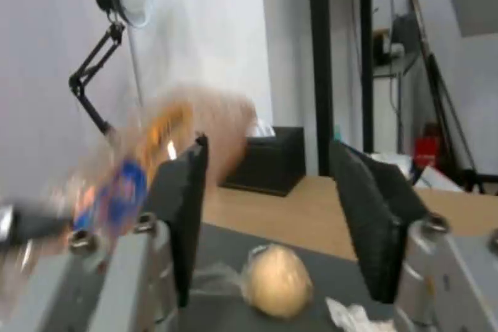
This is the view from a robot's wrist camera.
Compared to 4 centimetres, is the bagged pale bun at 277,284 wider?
yes
